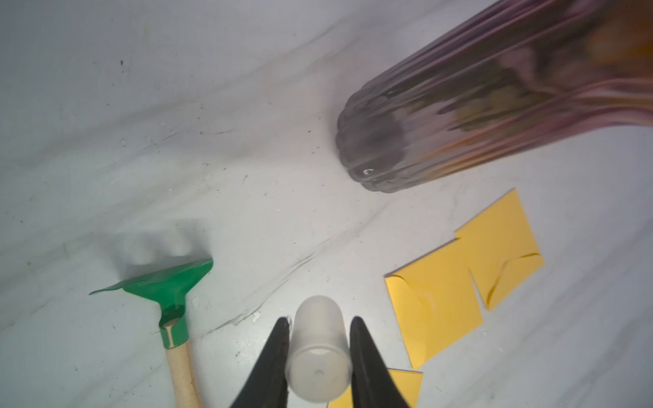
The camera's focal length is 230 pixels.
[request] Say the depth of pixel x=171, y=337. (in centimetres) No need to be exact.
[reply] 19 cm.
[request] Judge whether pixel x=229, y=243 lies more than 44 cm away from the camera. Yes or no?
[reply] No.
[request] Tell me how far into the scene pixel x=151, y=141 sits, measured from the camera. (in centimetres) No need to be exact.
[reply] 20 cm.
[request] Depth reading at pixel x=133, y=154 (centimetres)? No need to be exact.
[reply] 19 cm.
